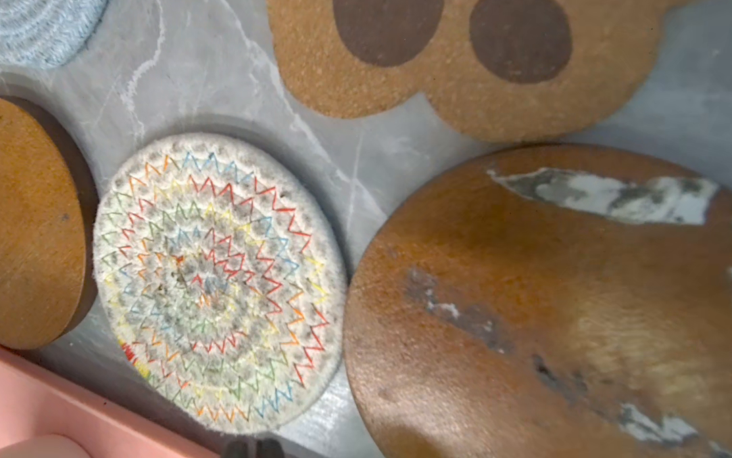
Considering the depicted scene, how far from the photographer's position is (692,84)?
0.125 meters

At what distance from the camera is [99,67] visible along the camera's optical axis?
0.515ft

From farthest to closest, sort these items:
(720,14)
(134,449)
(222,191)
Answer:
1. (134,449)
2. (222,191)
3. (720,14)

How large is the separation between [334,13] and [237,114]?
0.045 m

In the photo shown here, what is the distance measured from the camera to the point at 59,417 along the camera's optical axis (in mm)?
196

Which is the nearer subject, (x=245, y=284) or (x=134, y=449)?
(x=245, y=284)

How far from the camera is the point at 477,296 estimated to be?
13.9cm

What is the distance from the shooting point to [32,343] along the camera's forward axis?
0.180 metres

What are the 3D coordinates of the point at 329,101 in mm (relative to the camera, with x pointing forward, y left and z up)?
(136, 12, 36)

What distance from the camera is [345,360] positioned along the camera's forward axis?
6.04 inches

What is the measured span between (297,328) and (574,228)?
8.5 cm

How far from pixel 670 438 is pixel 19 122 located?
0.762 feet

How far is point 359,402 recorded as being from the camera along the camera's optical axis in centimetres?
15.3

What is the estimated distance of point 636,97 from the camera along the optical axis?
0.128 m

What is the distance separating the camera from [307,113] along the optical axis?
145 mm

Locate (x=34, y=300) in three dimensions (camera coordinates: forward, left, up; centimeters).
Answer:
(17.4, 14.5, -3.0)

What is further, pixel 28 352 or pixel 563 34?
pixel 28 352

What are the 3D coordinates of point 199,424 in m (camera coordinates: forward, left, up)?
(0.179, 0.068, -0.074)

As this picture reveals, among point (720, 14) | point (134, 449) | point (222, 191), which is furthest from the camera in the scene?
point (134, 449)

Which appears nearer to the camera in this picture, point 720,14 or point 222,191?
point 720,14

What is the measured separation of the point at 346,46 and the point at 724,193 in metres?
0.093

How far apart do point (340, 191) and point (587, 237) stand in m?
0.066

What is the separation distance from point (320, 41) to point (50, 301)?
152 millimetres
